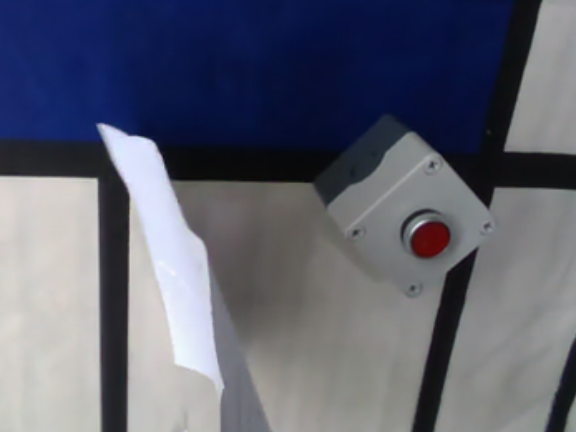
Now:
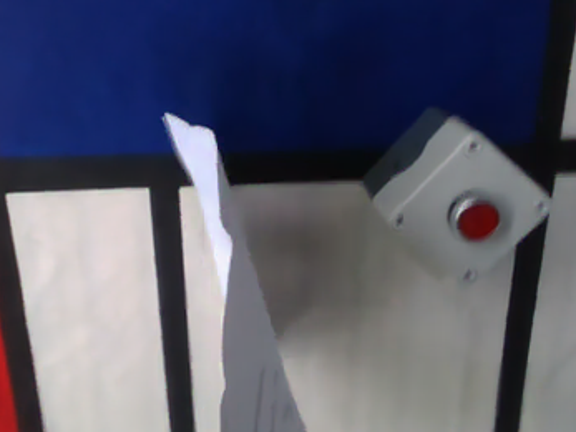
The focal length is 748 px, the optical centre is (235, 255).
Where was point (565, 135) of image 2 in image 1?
[507, 149]
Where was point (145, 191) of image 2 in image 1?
[93, 181]
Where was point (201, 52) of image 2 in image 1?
[162, 43]
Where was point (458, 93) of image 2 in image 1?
[411, 103]
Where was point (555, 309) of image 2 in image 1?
[480, 314]
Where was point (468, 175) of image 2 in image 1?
[425, 193]
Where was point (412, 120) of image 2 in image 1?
[366, 127]
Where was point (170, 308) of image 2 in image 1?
[110, 299]
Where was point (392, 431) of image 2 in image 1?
[320, 423]
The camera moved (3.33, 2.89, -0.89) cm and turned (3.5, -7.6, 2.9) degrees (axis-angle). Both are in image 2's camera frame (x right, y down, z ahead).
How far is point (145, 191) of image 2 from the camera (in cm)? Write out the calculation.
In image 1: (93, 181)
Lens distortion: small
Corrected for the turn = (93, 181) rotated by (-3.5, 7.6, -2.9) degrees = (192, 232)
Parallax in x = 192 - 145 = 47 px
Pixels from centre = 192 - 235 = -43 px
Depth = (focal length * move right - pixels from centre * move ahead) / parallax = (748 * 3.33 - (-43) * (-0.89)) / 47 = (2490.84 - 38.27) / 47 = 2452.57 / 47 = 52.2 cm
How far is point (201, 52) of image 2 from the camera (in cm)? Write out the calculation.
In image 1: (162, 43)
Lens distortion: small
Corrected for the turn = (162, 43) rotated by (-3.5, 7.6, -2.9) degrees = (253, 94)
Parallax in x = 253 - 201 = 52 px
Pixels from centre = 253 - 235 = 18 px
Depth = (focal length * move right - pixels from centre * move ahead) / parallax = (748 * 3.33 - 18 * (-0.89)) / 52 = (2490.84 - (-16.02)) / 52 = 2506.86 / 52 = 48.2 cm
